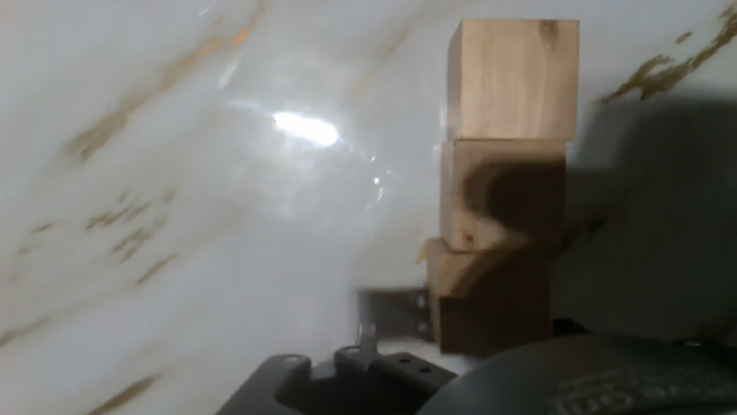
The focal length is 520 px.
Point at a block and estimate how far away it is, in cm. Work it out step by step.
Pixel: (502, 176)
Opposite edges: (502, 141), (502, 248)
Span in pixels = 248 − 141 = 107 px
Actual span ≈ 4.6 cm
Depth = focal length × actual span ÷ span in pixels = 520 × 4.6 ÷ 107 = 22.4 cm
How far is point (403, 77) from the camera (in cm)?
26.5
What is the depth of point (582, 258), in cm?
27.6
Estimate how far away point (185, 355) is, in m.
0.29
